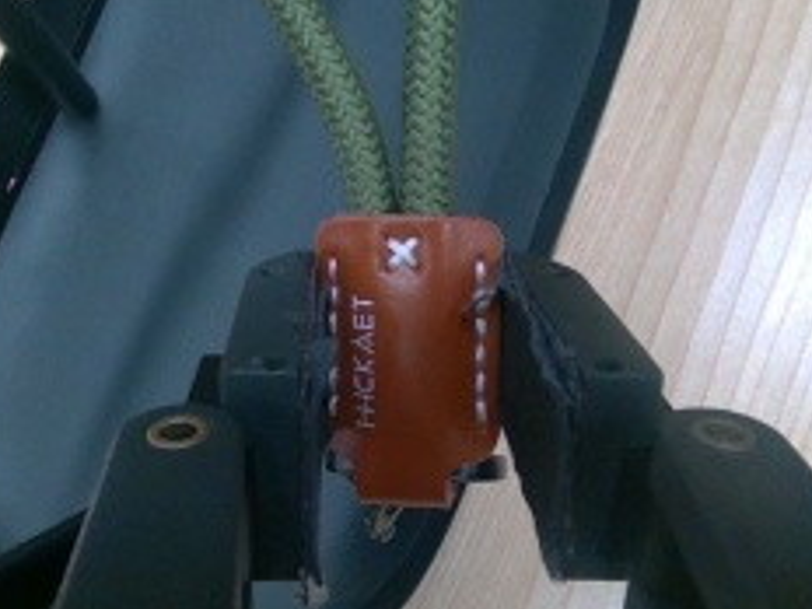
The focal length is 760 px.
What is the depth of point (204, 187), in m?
0.231
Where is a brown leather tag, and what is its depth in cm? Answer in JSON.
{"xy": [404, 267], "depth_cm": 9.9}
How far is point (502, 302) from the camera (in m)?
0.102
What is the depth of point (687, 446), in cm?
7.5
